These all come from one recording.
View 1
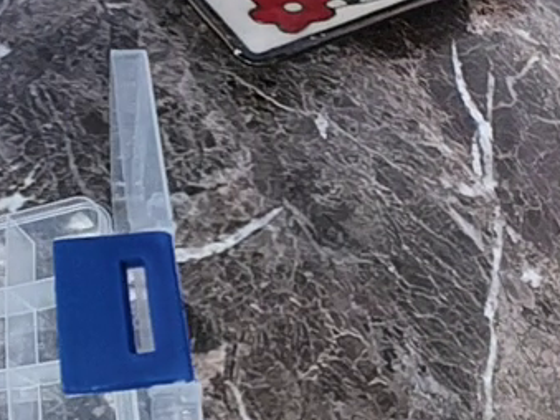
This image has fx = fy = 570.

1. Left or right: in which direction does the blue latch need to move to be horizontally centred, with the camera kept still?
right
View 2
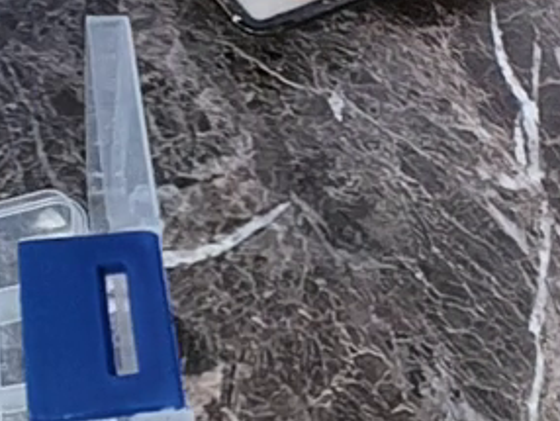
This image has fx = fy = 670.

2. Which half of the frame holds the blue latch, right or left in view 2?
left
